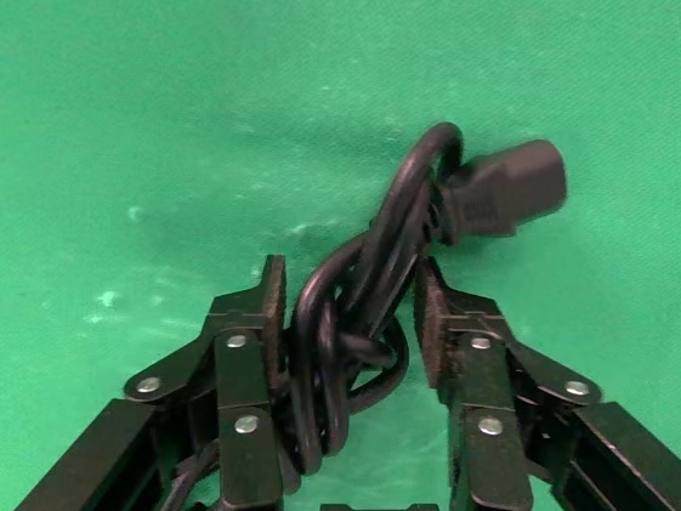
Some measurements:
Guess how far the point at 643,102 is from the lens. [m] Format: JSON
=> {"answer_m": 0.154}
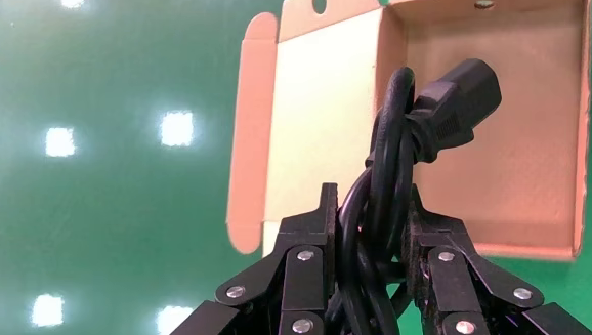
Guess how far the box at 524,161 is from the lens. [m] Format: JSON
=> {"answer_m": 0.364}
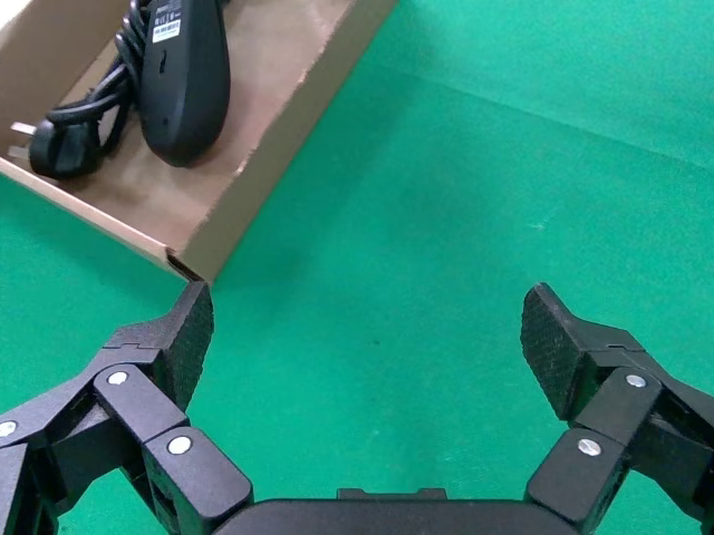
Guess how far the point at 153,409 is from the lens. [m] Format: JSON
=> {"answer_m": 0.092}
